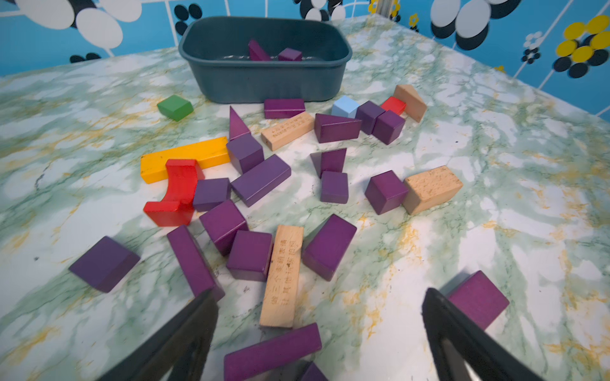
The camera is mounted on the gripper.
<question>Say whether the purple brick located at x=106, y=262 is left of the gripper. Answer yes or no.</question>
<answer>yes</answer>
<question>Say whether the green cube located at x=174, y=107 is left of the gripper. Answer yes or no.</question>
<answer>yes</answer>
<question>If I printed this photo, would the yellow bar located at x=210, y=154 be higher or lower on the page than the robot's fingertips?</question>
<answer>higher</answer>
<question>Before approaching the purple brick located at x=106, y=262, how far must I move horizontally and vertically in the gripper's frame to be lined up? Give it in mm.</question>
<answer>left by 165, down by 44</answer>
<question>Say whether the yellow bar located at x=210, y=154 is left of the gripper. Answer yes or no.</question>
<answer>yes</answer>
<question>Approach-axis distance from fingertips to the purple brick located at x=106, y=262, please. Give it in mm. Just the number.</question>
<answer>61</answer>
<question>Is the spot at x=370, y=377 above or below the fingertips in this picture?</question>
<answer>below</answer>
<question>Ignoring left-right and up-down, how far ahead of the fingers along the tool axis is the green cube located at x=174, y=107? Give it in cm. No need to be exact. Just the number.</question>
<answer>24</answer>
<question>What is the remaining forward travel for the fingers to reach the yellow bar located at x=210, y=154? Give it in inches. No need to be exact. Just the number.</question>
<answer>7</answer>
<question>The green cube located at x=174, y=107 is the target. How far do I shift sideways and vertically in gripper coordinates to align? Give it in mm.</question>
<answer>left by 191, up by 37</answer>
